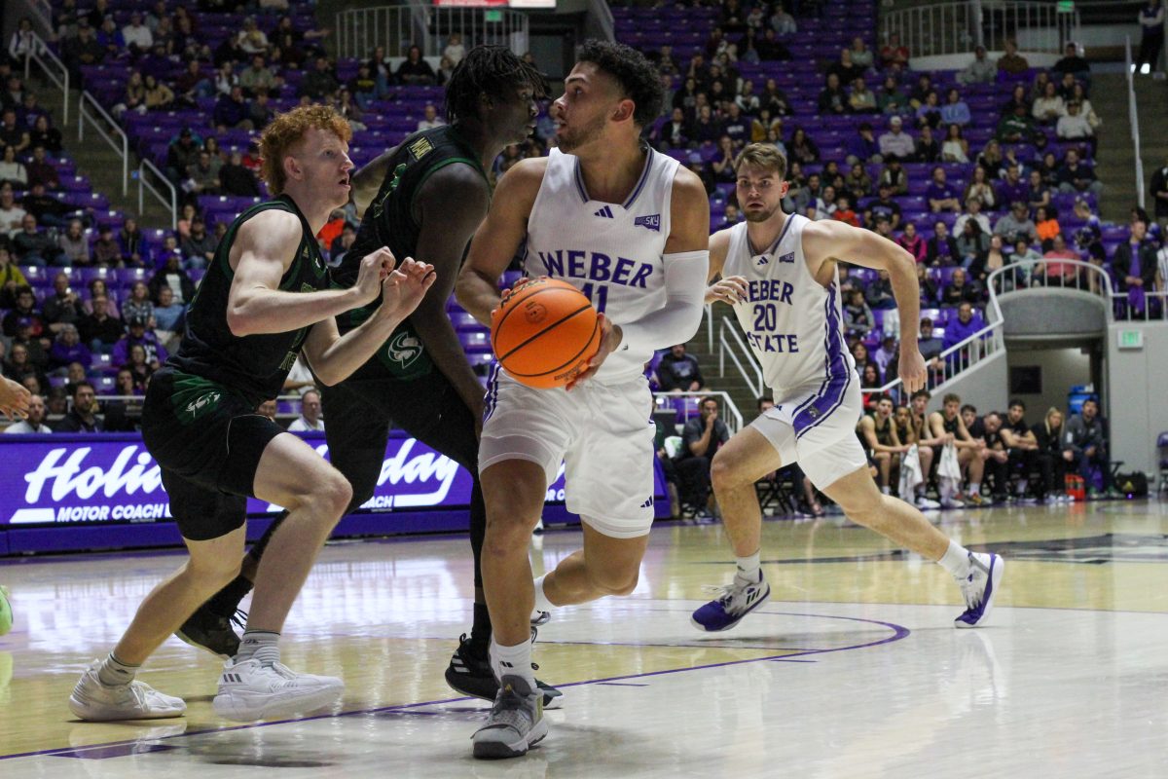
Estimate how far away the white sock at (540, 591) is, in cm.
684.0
